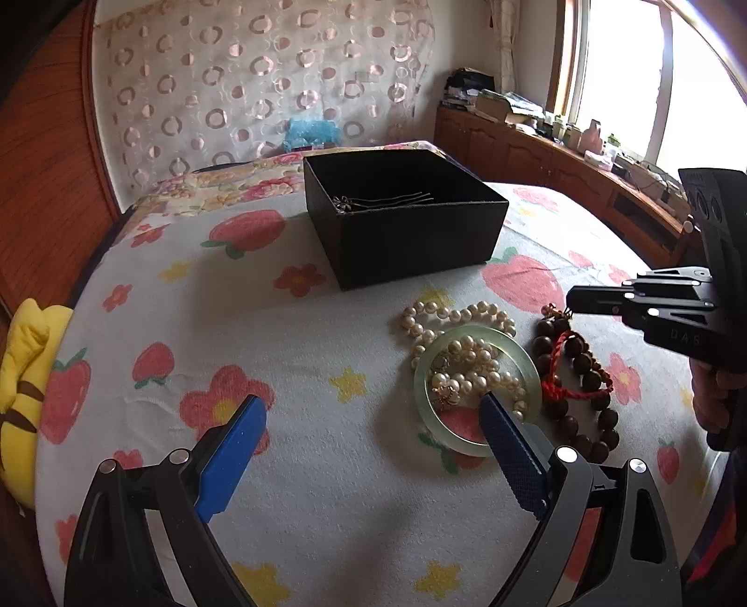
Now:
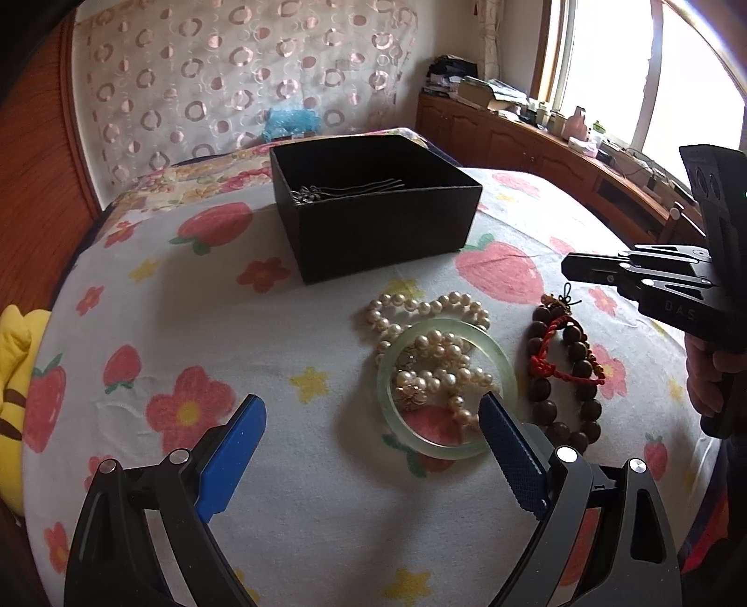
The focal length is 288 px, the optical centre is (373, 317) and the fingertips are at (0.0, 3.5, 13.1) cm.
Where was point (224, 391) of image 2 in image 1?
[262, 390]
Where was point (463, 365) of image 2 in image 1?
[493, 369]
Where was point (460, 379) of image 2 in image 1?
[491, 382]
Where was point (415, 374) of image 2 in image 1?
[448, 377]
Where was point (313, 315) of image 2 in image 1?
[350, 320]
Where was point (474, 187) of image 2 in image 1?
[501, 202]
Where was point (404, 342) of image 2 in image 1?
[439, 347]
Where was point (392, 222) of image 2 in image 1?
[427, 234]
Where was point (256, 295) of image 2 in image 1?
[292, 299]
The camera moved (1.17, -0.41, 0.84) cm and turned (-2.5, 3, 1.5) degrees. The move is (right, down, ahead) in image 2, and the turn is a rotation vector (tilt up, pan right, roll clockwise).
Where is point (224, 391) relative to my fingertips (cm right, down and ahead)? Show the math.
Match in image 1: (262, 390)
Lens distortion: too large to triangulate
Depth ~ 12.9 cm
Right of the camera ~ -7.6 cm
Down from the camera ~ 3.7 cm
From the fingertips = (right, down, depth) - fingertips = (-7.6, 3.7, 12.9) - (0.0, 3.5, 13.1) = (-7.6, 0.2, -0.2) cm
Between the fingers? no
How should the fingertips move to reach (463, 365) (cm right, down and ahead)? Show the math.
Match in image 1: (493, 369)
Lens distortion: too large to triangulate
Depth ~ 13.9 cm
Right of the camera ~ 4.5 cm
Down from the camera ~ 2.4 cm
From the fingertips = (right, down, depth) - fingertips = (4.5, 2.4, 13.9) - (0.0, 3.5, 13.1) = (4.5, -1.1, 0.8) cm
Between the fingers? maybe
